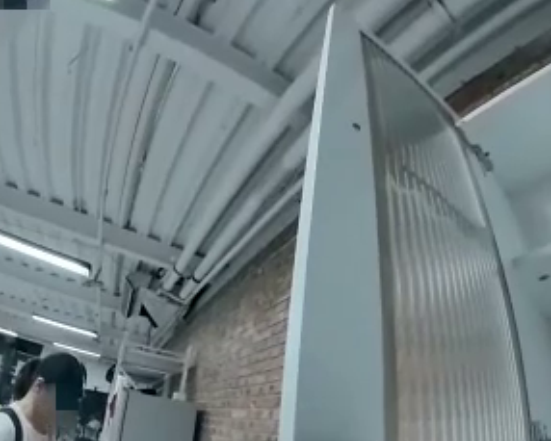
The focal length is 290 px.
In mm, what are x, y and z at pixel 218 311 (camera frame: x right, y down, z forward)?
(-491, 733, 2362)

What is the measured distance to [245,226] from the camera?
6.041 ft

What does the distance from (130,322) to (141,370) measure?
0.981 meters

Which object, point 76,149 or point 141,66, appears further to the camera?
point 76,149

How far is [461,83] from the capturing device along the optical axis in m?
1.026

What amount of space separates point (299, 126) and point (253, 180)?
0.418 meters

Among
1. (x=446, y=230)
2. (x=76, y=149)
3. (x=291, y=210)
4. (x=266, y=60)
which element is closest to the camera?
(x=446, y=230)

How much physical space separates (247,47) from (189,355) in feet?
7.954

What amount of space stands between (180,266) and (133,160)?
0.848 meters

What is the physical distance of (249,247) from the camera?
215.6 cm

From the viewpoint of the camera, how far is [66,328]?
4753 millimetres

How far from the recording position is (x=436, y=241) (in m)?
0.176

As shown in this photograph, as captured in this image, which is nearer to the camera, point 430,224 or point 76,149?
point 430,224

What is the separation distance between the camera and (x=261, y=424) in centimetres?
112.2

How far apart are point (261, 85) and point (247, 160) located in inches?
13.82

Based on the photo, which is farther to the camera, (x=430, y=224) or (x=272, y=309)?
(x=272, y=309)

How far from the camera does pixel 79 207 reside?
256.9 centimetres

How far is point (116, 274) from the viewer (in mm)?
3477

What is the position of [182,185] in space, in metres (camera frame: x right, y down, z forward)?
(-0.691, -0.270, 2.240)

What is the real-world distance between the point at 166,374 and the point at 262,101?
9.460 ft

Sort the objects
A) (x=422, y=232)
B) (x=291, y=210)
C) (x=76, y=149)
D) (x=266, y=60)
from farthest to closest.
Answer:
(x=76, y=149)
(x=291, y=210)
(x=266, y=60)
(x=422, y=232)

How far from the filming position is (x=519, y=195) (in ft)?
1.724

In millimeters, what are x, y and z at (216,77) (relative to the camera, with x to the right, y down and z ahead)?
(-276, -658, 1372)
